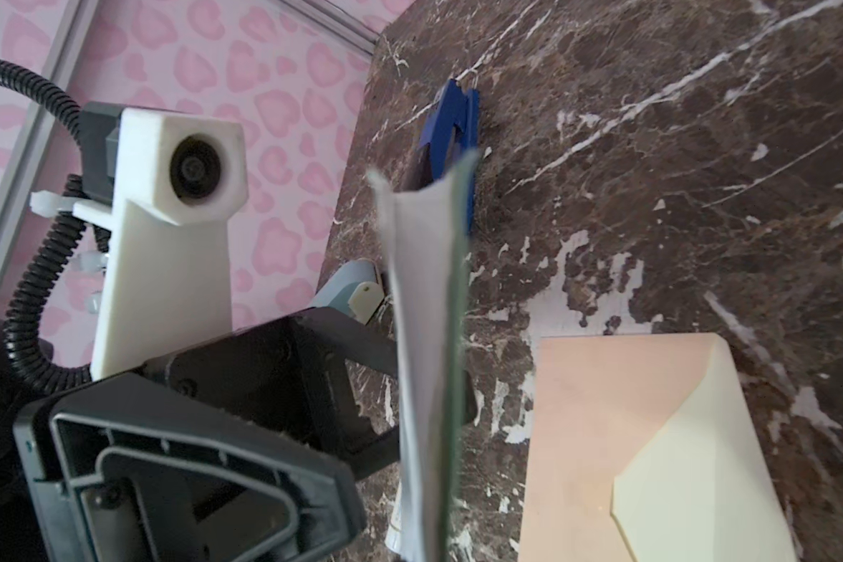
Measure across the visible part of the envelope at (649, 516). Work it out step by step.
True size ~ 13.7 cm
Endpoints: (523, 516), (783, 516)
Size in the image = 783 - 523 = 260 px
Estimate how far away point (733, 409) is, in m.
0.216
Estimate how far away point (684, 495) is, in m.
0.224
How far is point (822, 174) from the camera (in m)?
0.211
